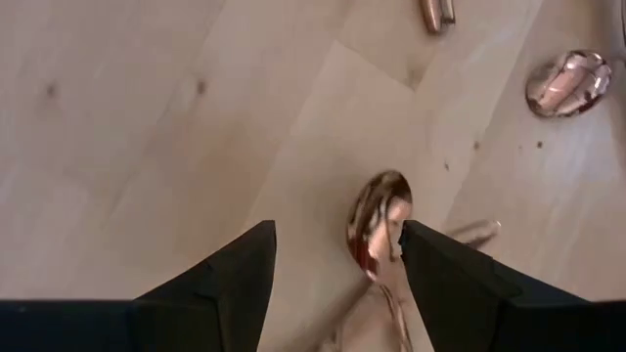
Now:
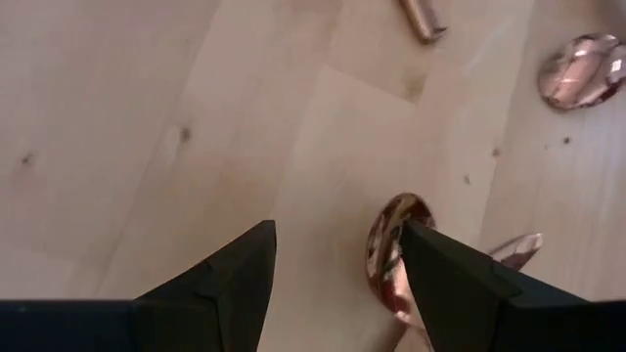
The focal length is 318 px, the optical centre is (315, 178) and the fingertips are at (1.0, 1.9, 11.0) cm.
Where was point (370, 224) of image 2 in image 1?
[356, 191]
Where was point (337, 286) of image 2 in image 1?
[320, 241]
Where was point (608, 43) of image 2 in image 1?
[595, 61]
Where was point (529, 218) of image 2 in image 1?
[494, 208]
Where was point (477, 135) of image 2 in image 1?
[463, 127]
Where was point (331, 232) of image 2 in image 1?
[320, 194]
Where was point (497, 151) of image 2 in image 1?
[477, 144]
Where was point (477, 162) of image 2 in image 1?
[458, 152]
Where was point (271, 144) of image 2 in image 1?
[277, 109]
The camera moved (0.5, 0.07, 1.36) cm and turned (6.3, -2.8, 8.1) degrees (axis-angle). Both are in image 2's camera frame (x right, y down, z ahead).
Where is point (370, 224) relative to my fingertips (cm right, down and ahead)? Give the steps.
Same point in image 1: (356, 191)
Lens distortion: small
With the camera's turn undone = (356, 191) rotated by (-6.3, 2.8, -8.1) degrees = (376, 219)
Parallax in x = 376 - 370 = 6 px, too small to triangulate
Depth by eye: about 13.2 cm
Right of the camera = (x - centre x) * depth / focal length = (370 - 315) * 13.2 / 318 = 2.3 cm
Down from the camera = (y - centre y) * depth / focal length = (224 - 178) * 13.2 / 318 = 1.9 cm
From the fingertips = (right, down, depth) - fingertips = (2.3, 1.9, 13.2) - (1.0, 1.9, 11.0) = (1.3, 0.0, 2.2) cm
Would closing now pinch that exact spot? no
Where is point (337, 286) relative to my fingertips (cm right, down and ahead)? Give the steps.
Same point in image 1: (320, 241)
Lens distortion: small, but there's too little parallax to triangulate reliably
Depth by eye: about 12.6 cm
Right of the camera = (x - centre x) * depth / focal length = (337 - 315) * 12.6 / 318 = 0.9 cm
Down from the camera = (y - centre y) * depth / focal length = (286 - 178) * 12.6 / 318 = 4.3 cm
From the fingertips = (right, down, depth) - fingertips = (0.9, 4.3, 12.6) - (1.0, 1.9, 11.0) = (-0.1, 2.4, 1.6) cm
Would closing now pinch that exact spot? no
